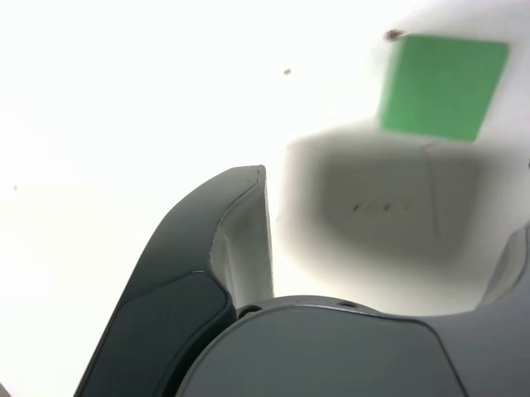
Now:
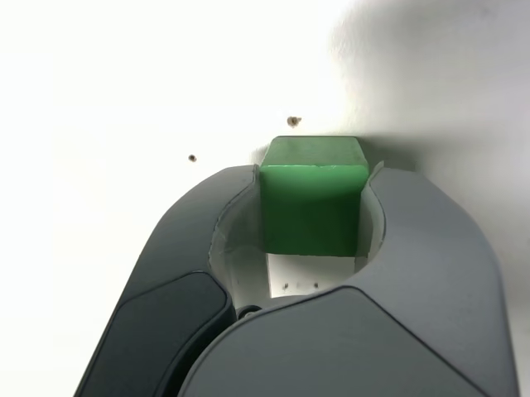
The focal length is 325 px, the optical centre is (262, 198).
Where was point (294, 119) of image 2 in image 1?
[394, 32]
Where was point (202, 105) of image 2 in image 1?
[307, 17]
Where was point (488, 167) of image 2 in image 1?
out of view
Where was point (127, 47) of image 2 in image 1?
out of view
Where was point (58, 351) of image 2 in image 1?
[115, 274]
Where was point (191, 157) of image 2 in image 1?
[286, 71]
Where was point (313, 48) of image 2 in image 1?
out of view
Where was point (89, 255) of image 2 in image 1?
[165, 171]
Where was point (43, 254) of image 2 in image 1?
[120, 170]
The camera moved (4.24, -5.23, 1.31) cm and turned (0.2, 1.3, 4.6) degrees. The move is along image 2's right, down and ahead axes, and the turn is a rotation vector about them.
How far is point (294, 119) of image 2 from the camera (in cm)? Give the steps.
Match in image 1: (394, 32)
Lens distortion: small
Corrected for the turn = (394, 32) rotated by (-0.2, -1.3, -4.6) degrees = (372, 25)
Disparity in y = 25 - 119 = -94 px
Pixels from centre = 25 - 198 = -173 px
Depth = (focal length * move down - pixels from centre * move ahead) / disparity = (325 * (-5.23) - (-173) * 1.31) / (-94) = (-1699.75 - (-226.63)) / (-94) = -1473.12 / (-94) = 15.7 cm
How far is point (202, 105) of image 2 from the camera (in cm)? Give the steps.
Match in image 1: (307, 17)
Lens distortion: small
Corrected for the turn = (307, 17) rotated by (-0.2, -1.3, -4.6) degrees = (285, 16)
Disparity in y = 16 - 105 = -89 px
Pixels from centre = 16 - 198 = -182 px
Depth = (focal length * move down - pixels from centre * move ahead) / disparity = (325 * (-5.23) - (-182) * 1.31) / (-89) = (-1699.75 - (-238.42)) / (-89) = -1461.33 / (-89) = 16.4 cm
